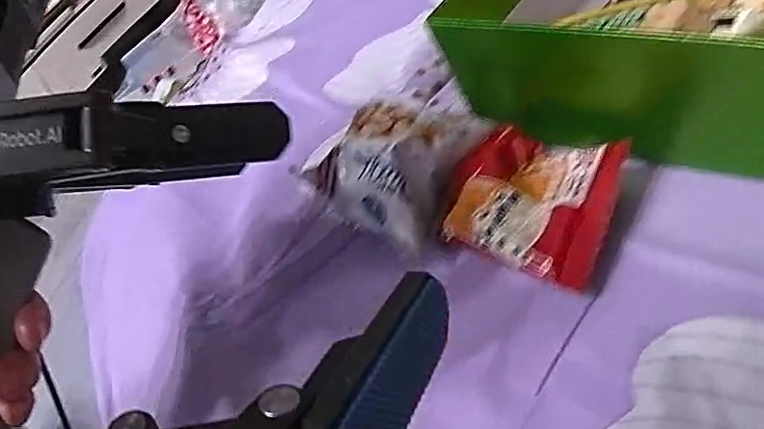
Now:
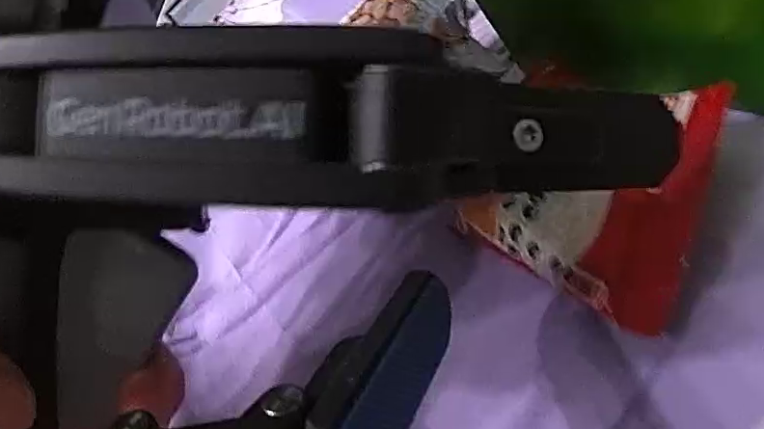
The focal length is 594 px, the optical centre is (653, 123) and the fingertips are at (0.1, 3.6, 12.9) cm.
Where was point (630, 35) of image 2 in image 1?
[563, 109]
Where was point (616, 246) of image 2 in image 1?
[556, 237]
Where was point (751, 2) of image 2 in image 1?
[645, 95]
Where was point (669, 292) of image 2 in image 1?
[590, 268]
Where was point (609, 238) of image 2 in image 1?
[550, 236]
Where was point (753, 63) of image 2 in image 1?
[645, 129]
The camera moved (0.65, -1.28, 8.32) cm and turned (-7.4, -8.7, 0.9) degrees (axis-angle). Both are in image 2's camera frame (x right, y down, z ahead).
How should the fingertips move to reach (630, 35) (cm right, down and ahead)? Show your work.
Match in image 1: (563, 109)
Lens distortion: small
Without the rotation = (563, 109) rotated by (7.4, 8.7, -0.9) degrees = (653, 33)
Parallax in x = 653 − 630 = 23 px
Pixels from centre = 653 − 653 = 0 px
Depth = (focal length × move right − pixels from centre × move ahead) ÷ parallax = (594 × 0.65 − 0 × 8.32) ÷ 23 = (386.1 − 0) ÷ 23 = 386.1 ÷ 23 = 16.8 cm
Right of the camera = (x − centre x) × depth ÷ focal length = (630 − 653) × 16.8 ÷ 594 = -0.7 cm
Down from the camera = (y − centre y) × depth ÷ focal length = (35 − 123) × 16.8 ÷ 594 = -2.5 cm
From the fingertips = (right, down, depth) − fingertips = (-0.7, -2.5, 16.8) − (0.1, 3.6, 12.9) = (-0.8, -6.1, 3.9) cm
If I closed now, would that point be between the fingertips? no
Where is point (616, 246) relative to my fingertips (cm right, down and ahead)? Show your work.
Match in image 1: (556, 237)
Lens distortion: small
Without the rotation = (556, 237) rotated by (7.4, 8.7, -0.9) degrees = (649, 159)
Parallax in y = 159 − 246 = -87 px
Pixels from centre = 159 − 123 = 36 px
Depth = (focal length × move down − pixels from centre × move ahead) ÷ parallax = (594 × (-1.28) − 36 × 8.32) ÷ (-87) = (-760.32 − 299.52) ÷ (-87) = -1059.84 ÷ (-87) = 12.2 cm
Right of the camera = (x − centre x) × depth ÷ focal length = (616 − 653) × 12.2 ÷ 594 = -0.8 cm
Down from the camera = (y − centre y) × depth ÷ focal length = (246 − 123) × 12.2 ÷ 594 = 2.5 cm
From the fingertips = (right, down, depth) − fingertips = (-0.8, 2.5, 12.2) − (0.1, 3.6, 12.9) = (-0.9, -1.1, -0.7) cm
If I closed now, would that point be between the fingertips? maybe
